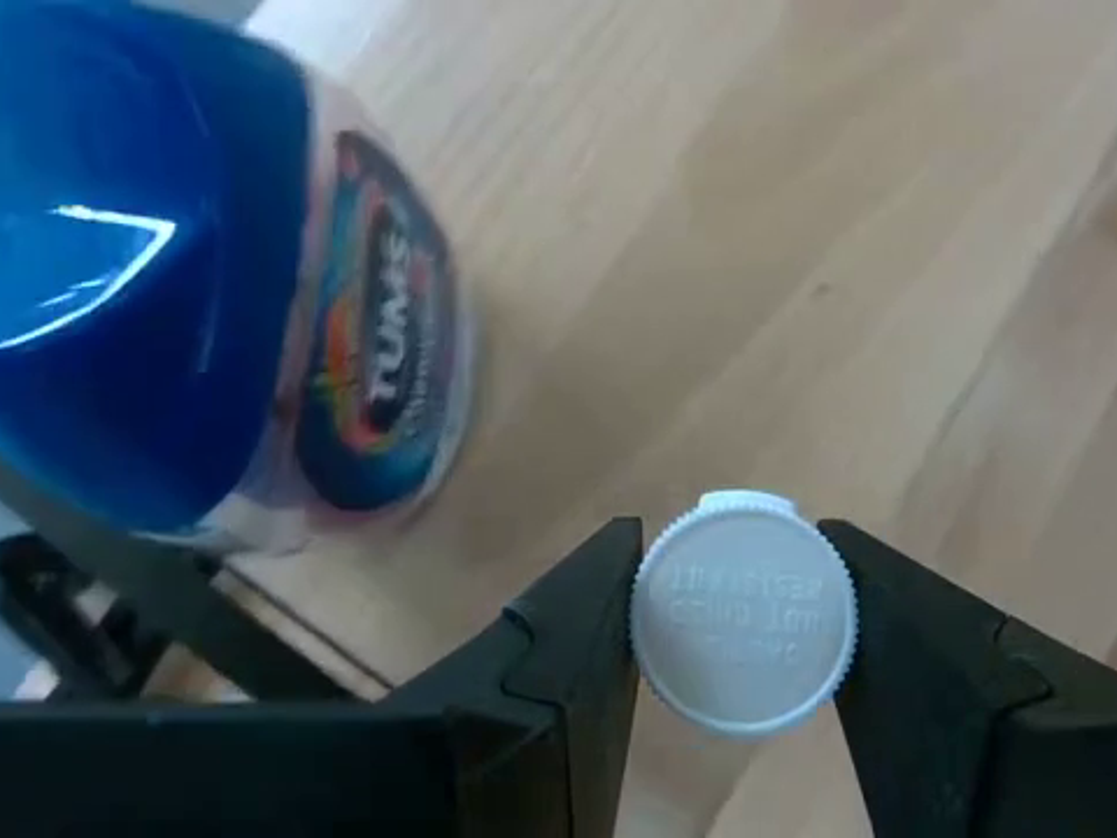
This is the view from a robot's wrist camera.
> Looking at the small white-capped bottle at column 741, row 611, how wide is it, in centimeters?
2.6 cm
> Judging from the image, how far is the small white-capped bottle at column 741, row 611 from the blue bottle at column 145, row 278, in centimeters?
7.4 cm
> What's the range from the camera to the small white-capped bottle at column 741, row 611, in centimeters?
8.6 cm
